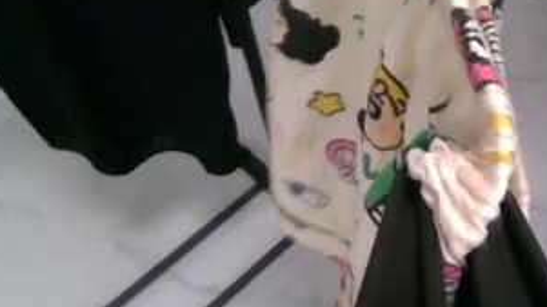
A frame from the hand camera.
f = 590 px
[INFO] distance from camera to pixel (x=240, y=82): 147.5 cm
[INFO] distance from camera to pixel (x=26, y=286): 122.2 cm
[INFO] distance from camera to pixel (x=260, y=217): 122.1 cm
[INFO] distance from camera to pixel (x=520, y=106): 129.3 cm
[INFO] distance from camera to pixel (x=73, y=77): 75.1 cm
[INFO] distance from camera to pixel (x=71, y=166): 139.9 cm
